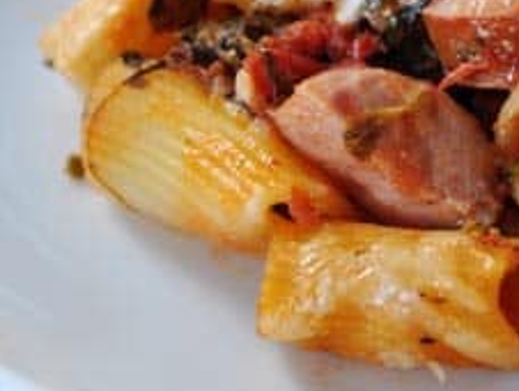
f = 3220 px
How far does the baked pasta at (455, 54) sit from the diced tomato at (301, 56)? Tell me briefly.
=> Approximately 0.9 inches.
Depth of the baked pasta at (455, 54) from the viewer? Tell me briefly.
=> 17.5 inches.
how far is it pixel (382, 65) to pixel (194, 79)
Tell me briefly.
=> Around 1.1 inches, point to point.
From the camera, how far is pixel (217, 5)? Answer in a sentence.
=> It's about 18.4 inches away.
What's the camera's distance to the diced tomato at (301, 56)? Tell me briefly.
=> Approximately 17.6 inches.
